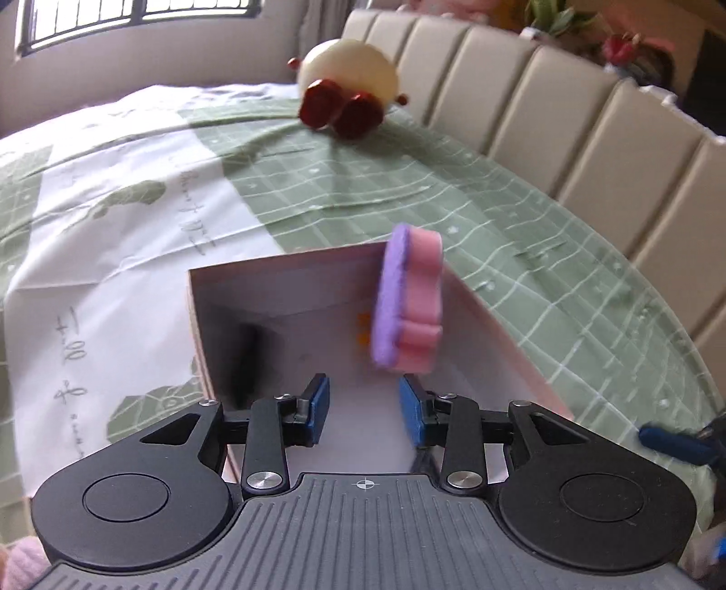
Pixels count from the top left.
which is nearer, the pink open box located at (481,317) or pixel (230,553)
Answer in a sentence.
Pixel (230,553) is closest.
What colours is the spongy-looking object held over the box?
Purple and pink
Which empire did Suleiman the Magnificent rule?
The Ottoman Empire
From where the camera sits, does the eggplant-shaped sponge located at (405,304) lie nearer than the beige padded headboard located at (590,118)? True or false?
True.
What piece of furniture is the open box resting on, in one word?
Bed
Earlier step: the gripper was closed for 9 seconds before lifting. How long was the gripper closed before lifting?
9 seconds
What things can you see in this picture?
An open box, a two-coloured spongy object, a round plush-like toy, a patterned sheet, a padded headboard and a black gripper.
how far between the beige padded headboard located at (590,118) and the pink open box located at (481,317)
Give it in cm. A rough figure will do. Tell me briefly.
~51 centimetres
